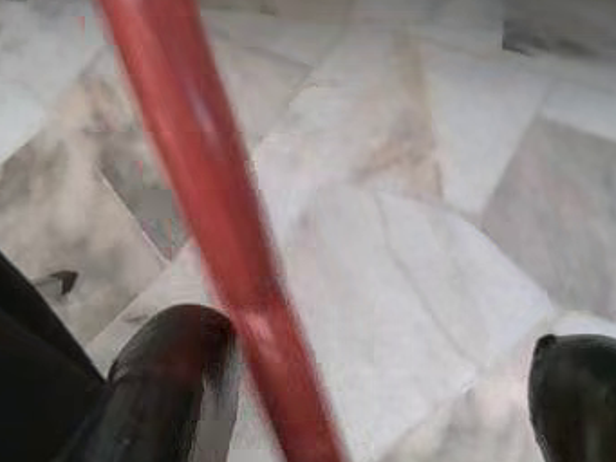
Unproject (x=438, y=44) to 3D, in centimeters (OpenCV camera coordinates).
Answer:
(18.1, -26.0, 104.4)

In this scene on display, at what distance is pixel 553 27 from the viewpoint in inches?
40.95

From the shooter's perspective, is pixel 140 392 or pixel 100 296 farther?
pixel 100 296

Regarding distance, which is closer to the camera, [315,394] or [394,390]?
[315,394]

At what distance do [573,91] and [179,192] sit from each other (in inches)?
38.79

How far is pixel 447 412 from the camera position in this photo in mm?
789

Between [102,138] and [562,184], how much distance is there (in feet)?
1.997

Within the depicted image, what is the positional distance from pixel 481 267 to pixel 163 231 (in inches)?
15.54

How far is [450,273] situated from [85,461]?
0.827m

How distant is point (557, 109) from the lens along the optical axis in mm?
972

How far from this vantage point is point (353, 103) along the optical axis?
3.298ft

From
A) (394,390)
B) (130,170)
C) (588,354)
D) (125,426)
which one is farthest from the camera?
(130,170)

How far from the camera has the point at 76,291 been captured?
35.70 inches

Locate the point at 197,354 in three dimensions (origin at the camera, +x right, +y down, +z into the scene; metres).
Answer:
(-0.012, 0.013, 0.080)

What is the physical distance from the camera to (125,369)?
3.06 inches

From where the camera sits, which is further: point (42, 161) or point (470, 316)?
point (42, 161)

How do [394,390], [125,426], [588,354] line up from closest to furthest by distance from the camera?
1. [125,426]
2. [588,354]
3. [394,390]

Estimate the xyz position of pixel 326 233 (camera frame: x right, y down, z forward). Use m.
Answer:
(0.022, 0.004, 0.912)

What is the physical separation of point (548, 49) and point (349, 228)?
0.387m

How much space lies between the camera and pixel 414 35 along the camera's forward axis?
1055 mm

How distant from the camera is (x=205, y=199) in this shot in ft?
0.283

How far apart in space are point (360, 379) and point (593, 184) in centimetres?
38.1

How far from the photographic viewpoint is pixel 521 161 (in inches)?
36.89
